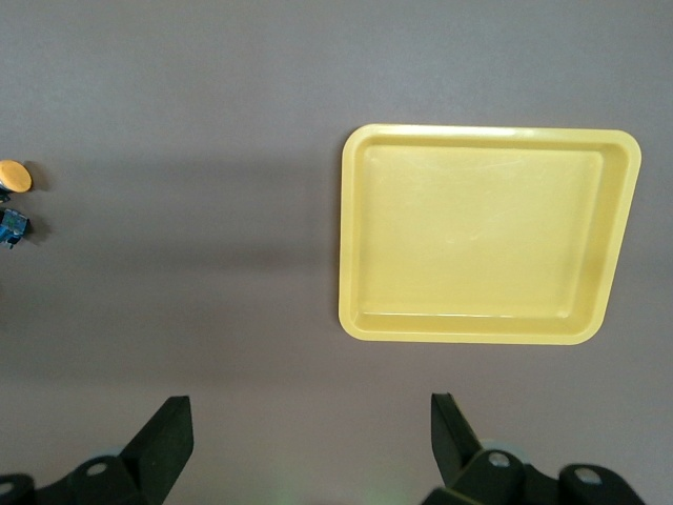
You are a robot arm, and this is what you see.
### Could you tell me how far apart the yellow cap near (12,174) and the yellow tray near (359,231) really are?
That's roughly 40.6 cm.

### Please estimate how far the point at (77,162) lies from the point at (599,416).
About 77.3 cm apart.

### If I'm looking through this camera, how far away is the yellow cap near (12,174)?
The yellow cap near (12,174) sits about 46.2 cm away.

